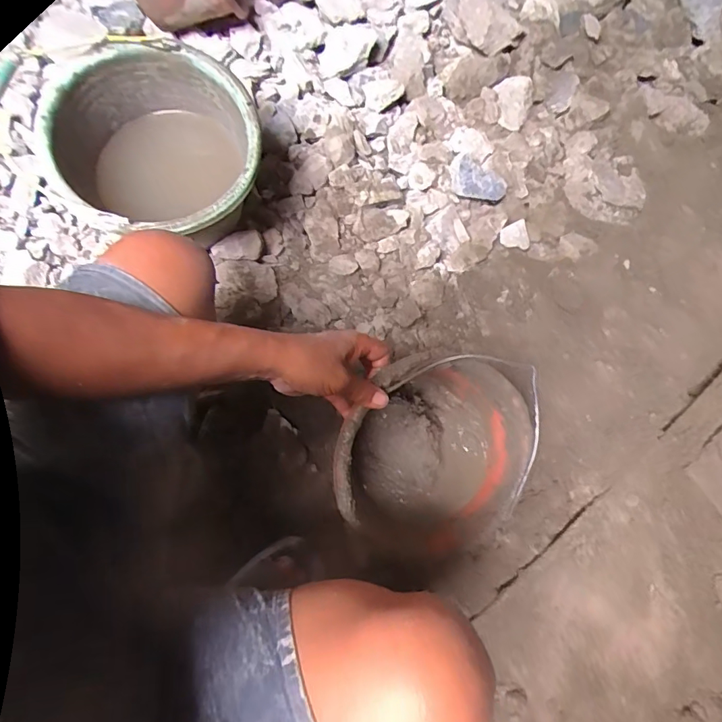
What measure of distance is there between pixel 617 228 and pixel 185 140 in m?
0.782

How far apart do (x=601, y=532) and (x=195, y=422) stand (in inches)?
24.18

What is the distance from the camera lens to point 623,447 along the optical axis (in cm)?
70.1

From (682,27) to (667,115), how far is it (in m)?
0.323

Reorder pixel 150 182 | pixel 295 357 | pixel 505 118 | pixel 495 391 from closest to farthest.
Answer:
pixel 295 357 → pixel 495 391 → pixel 150 182 → pixel 505 118

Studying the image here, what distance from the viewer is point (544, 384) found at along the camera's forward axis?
742 mm

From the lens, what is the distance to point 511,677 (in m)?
0.614

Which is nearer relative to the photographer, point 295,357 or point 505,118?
point 295,357

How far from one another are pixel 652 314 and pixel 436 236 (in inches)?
15.39

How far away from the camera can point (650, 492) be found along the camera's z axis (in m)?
0.672

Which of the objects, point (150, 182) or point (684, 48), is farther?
point (684, 48)

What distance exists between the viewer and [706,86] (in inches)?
41.64

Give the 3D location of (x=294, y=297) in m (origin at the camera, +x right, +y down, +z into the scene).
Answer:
(-0.113, -0.108, 0.802)

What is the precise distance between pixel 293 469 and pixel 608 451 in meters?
0.468

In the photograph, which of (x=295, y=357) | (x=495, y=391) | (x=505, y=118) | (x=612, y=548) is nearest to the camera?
(x=295, y=357)

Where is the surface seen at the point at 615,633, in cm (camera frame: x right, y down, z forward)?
(33.5, 35.9, 62.5)

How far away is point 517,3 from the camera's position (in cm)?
106.8

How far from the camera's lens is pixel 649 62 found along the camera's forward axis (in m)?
1.043

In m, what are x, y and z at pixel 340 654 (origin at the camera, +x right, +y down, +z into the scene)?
(-0.013, 0.189, 0.305)

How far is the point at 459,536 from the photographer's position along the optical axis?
0.586 m

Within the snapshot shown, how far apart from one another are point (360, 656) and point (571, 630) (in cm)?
46.0

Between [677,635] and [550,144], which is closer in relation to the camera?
[677,635]

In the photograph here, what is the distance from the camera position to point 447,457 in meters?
0.652
